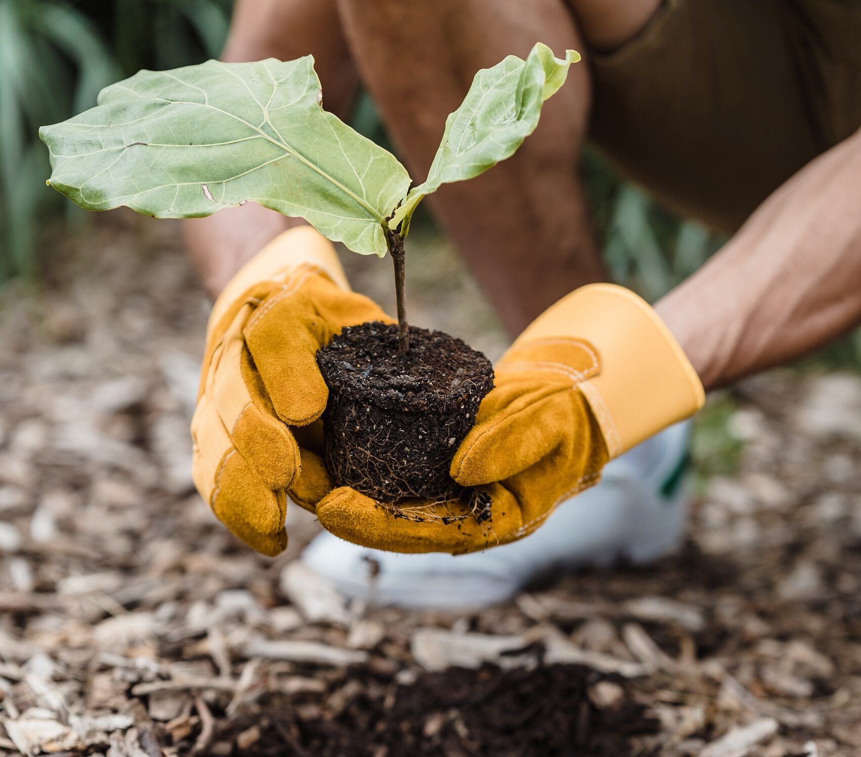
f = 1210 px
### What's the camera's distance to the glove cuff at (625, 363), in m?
Roughly 0.757 metres from the viewpoint.

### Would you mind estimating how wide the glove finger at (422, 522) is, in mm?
The glove finger at (422, 522): about 29 millimetres.

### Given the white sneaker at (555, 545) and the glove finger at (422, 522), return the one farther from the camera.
The white sneaker is further away.

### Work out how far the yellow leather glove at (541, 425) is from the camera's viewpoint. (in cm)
That's 71.3 centimetres.

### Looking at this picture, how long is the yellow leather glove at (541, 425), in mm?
I make the yellow leather glove at (541, 425) about 225 millimetres.

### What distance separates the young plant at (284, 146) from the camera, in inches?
I'd estimate 26.9 inches.

